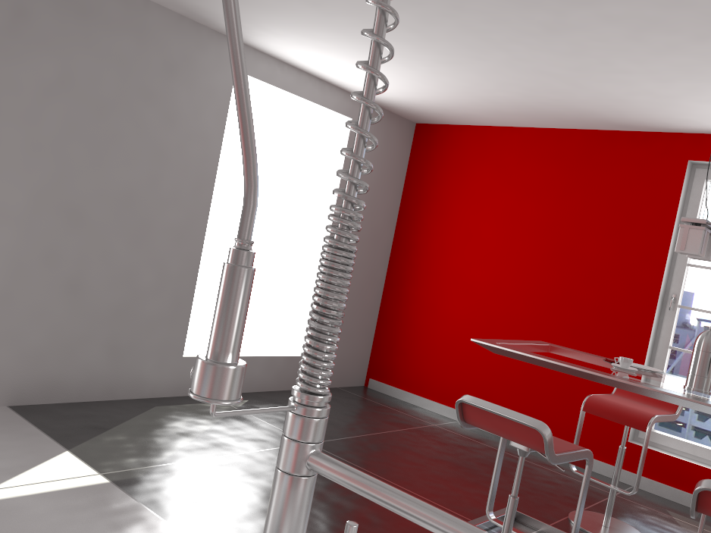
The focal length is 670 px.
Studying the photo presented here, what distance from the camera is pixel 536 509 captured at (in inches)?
157

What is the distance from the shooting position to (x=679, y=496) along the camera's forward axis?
4687mm

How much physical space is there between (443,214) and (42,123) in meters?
3.51

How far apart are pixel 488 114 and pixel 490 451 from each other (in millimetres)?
2692

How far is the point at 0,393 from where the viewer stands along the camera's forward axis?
394 centimetres

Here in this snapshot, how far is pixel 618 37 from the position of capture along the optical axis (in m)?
3.37

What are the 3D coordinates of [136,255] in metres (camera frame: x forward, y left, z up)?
(4.46, 1.46, 0.08)

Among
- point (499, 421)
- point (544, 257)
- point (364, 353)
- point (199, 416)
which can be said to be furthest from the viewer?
point (364, 353)

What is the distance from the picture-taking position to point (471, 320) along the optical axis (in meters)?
5.89

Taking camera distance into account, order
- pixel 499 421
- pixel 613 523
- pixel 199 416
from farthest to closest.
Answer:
1. pixel 199 416
2. pixel 613 523
3. pixel 499 421

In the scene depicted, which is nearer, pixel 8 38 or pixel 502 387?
pixel 8 38

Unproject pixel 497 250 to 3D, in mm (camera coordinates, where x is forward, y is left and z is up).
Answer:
(5801, -1225, 137)

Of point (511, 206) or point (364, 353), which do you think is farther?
point (364, 353)

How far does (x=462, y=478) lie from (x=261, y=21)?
3167 mm

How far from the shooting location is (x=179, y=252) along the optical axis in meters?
4.71

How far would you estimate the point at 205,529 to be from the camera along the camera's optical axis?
2905mm

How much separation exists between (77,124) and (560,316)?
12.4 feet

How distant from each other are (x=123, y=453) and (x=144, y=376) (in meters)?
1.11

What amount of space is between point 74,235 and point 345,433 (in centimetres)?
226

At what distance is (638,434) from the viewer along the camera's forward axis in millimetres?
5020

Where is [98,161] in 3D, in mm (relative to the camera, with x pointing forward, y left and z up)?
(4158, 1592, 652)

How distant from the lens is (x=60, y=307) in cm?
413

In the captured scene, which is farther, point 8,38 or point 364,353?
point 364,353
